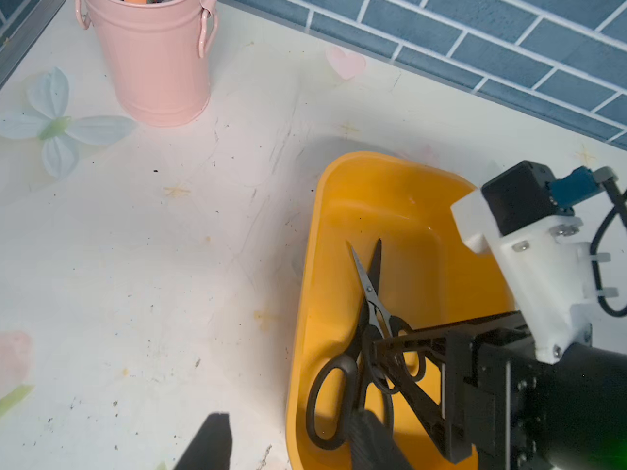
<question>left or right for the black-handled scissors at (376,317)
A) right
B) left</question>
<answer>A</answer>
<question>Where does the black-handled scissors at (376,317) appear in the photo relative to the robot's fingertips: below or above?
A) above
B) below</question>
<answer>A</answer>
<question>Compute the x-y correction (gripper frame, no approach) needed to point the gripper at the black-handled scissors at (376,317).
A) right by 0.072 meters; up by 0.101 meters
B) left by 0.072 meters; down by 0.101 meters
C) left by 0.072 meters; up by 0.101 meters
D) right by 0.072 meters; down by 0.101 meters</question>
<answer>D</answer>
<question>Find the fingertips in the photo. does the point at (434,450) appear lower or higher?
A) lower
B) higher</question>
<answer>A</answer>
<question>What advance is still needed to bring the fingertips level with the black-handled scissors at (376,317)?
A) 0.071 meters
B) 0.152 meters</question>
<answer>B</answer>
